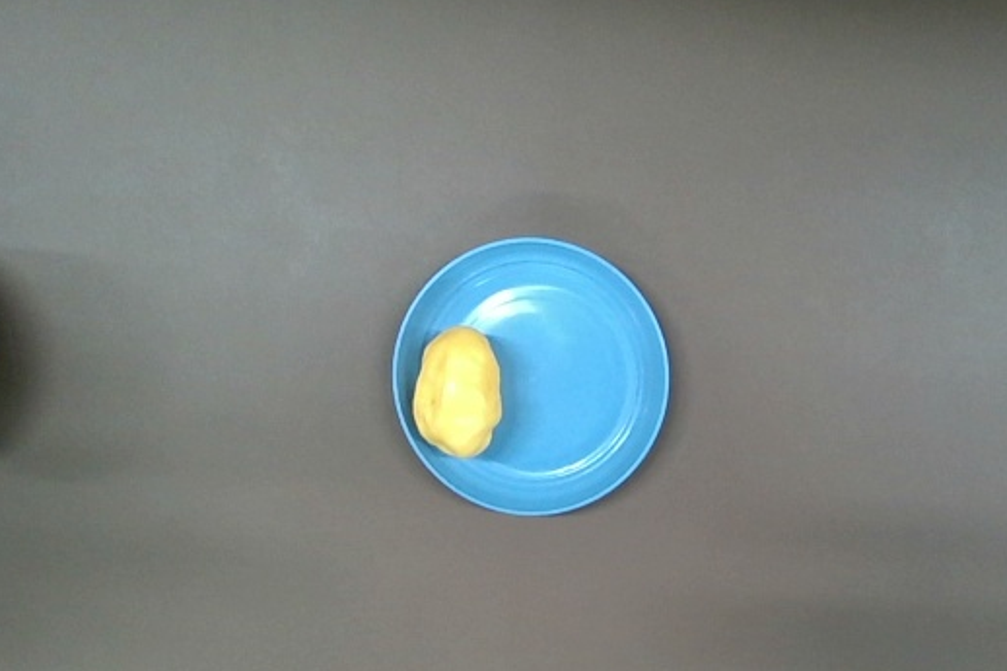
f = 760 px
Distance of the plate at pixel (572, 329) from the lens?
21.5 inches

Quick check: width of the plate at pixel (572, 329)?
7.7 inches

